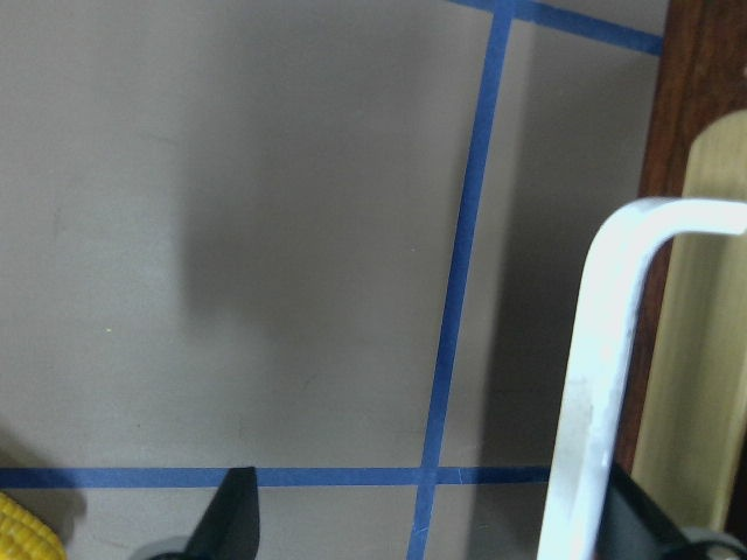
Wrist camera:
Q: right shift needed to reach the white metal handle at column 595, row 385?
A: Yes.
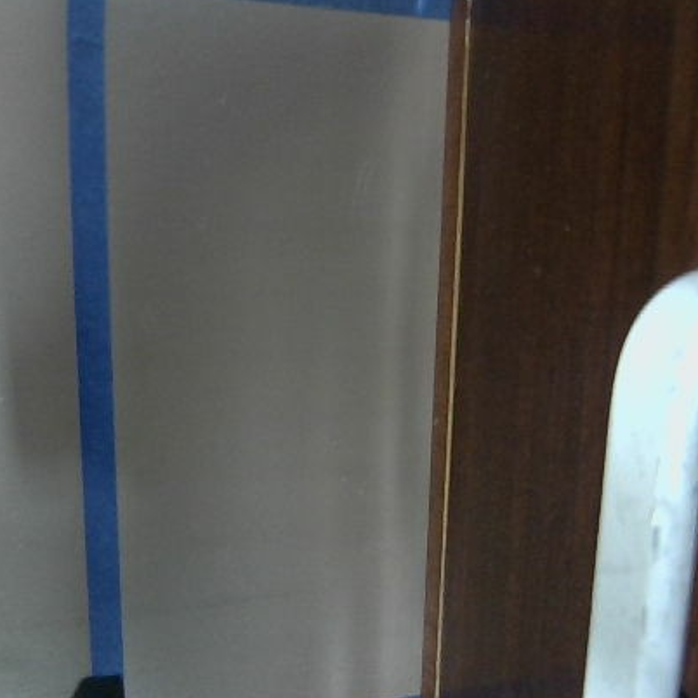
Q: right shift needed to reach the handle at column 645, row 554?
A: Yes.
